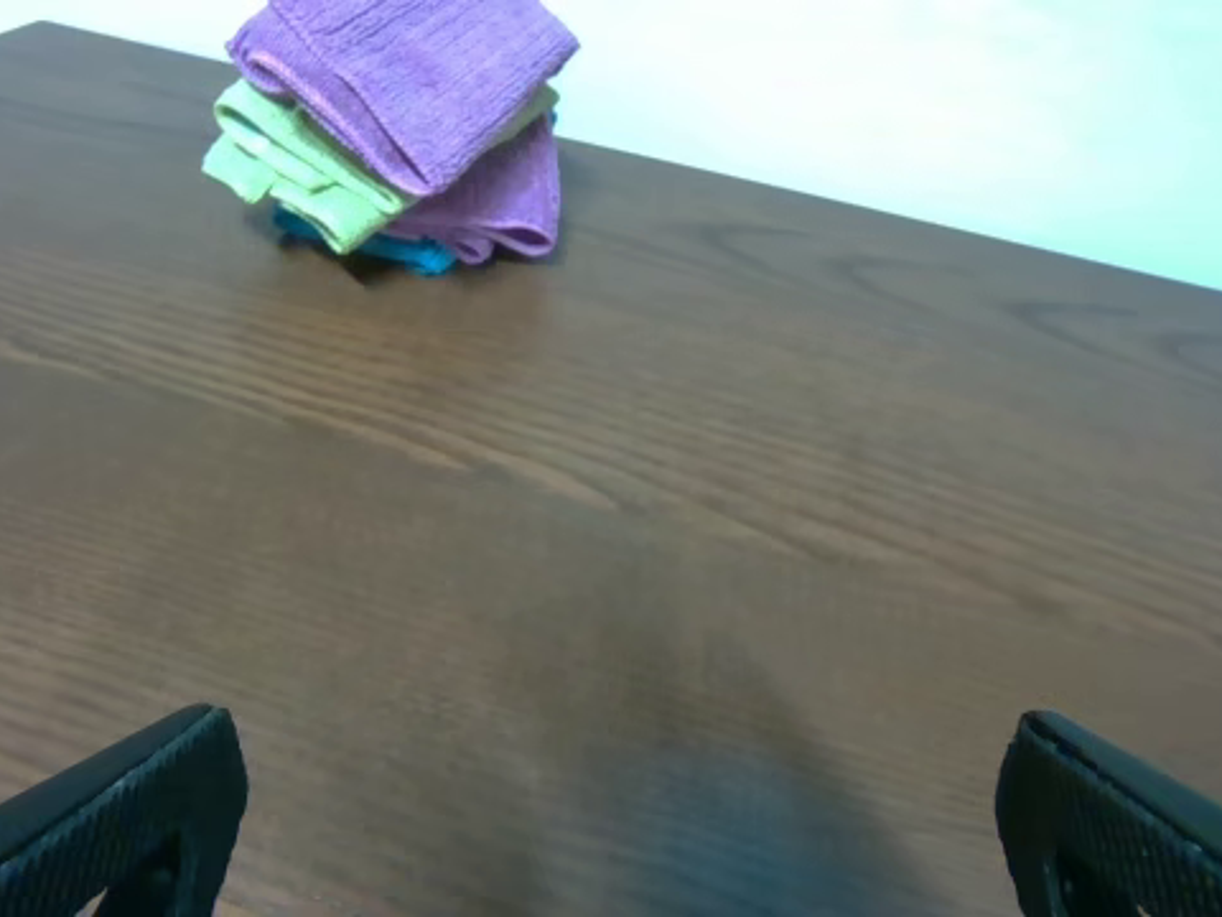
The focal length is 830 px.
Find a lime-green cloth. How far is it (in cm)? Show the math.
Pixel: (278, 156)
Edges: (214, 114), (377, 231)
Apparent span = √((377 − 214)² + (231 − 114)²) = 201 px
Physical span ≈ 9.2 cm
Distance from the camera = focal length × physical span ÷ apparent span = 830 × 9.2 ÷ 201 = 38.0 cm
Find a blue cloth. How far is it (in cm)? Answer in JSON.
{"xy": [423, 255], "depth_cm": 42.5}
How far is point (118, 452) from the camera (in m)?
0.31
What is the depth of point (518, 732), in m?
0.25
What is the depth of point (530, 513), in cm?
31.9
